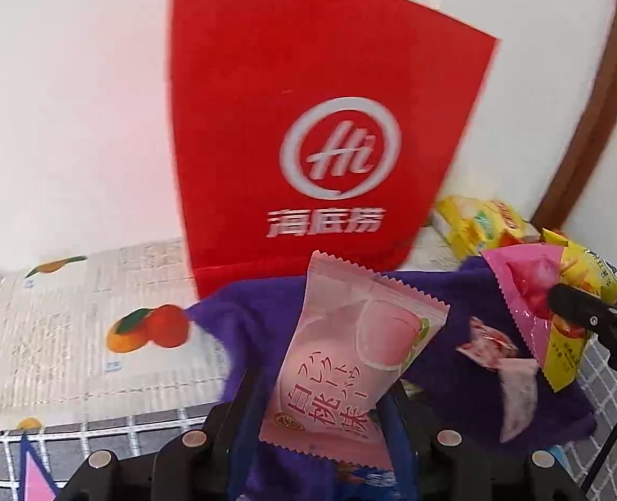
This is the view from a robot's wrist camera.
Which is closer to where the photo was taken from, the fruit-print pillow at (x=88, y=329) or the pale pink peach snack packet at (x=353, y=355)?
the pale pink peach snack packet

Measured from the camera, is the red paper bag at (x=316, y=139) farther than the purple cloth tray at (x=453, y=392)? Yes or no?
no

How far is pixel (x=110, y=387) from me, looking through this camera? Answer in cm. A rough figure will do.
around 22 centimetres

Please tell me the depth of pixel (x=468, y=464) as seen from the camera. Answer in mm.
around 55 millimetres

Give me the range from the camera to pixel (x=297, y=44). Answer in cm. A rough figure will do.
around 16 centimetres

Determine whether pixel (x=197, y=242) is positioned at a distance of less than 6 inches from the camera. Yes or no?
no

